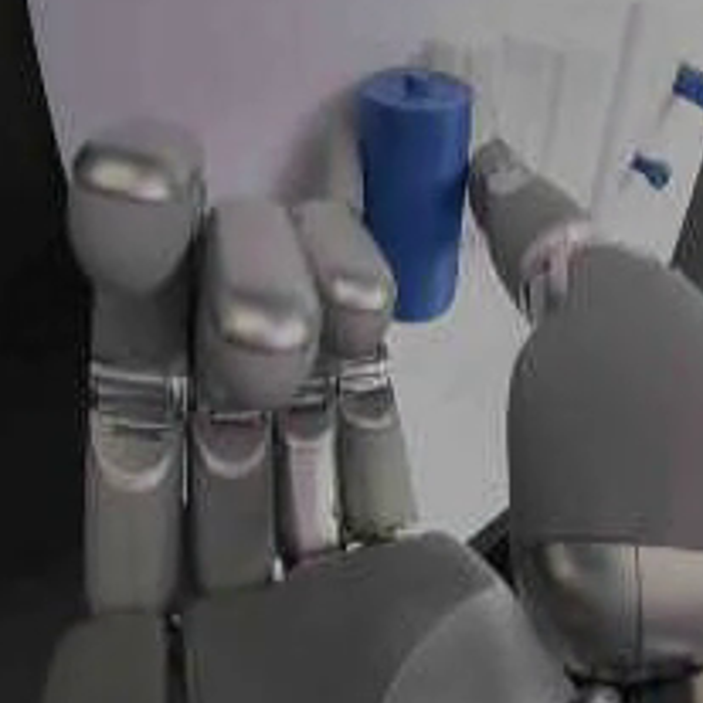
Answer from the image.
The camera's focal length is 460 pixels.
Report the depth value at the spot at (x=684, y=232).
Approx. 32.5cm.
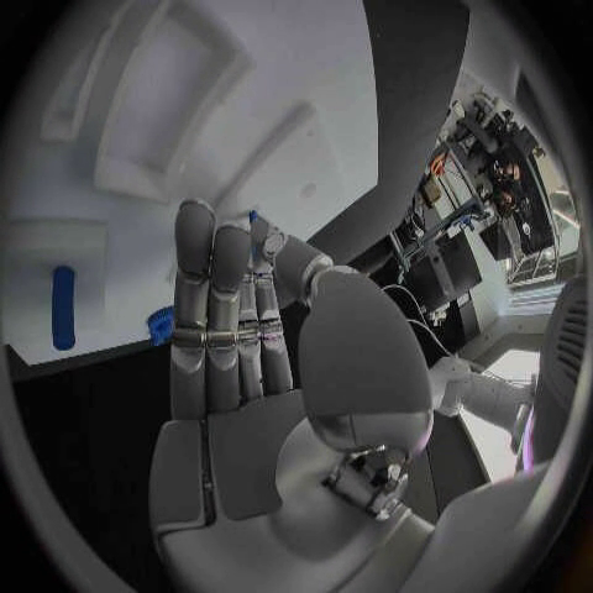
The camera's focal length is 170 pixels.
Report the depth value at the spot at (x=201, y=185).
Approx. 8.8cm.
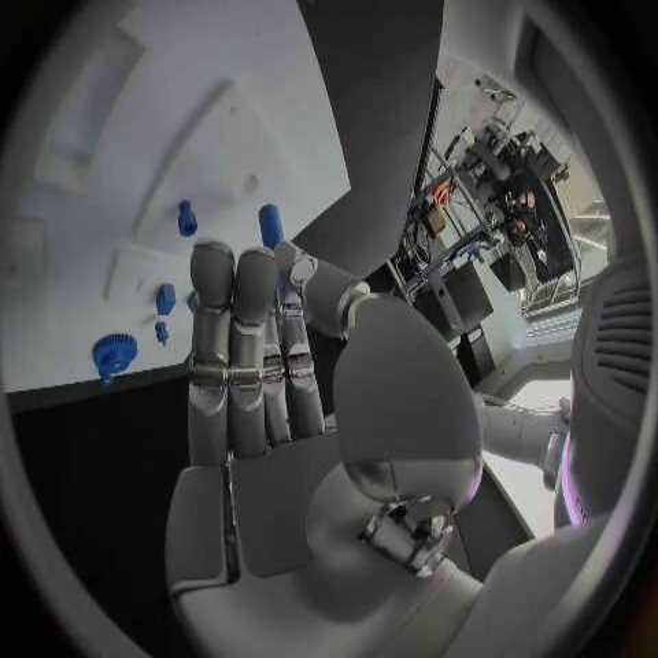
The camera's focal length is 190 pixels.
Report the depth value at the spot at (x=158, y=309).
Approx. 13.4cm.
